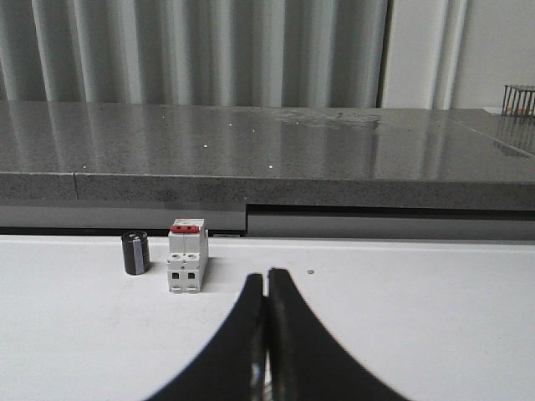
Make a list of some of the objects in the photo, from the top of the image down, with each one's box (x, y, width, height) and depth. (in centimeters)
1. black wire rack: [502, 85, 33, 32], 96.5 cm
2. black cylinder: [121, 231, 29, 44], 47.5 cm

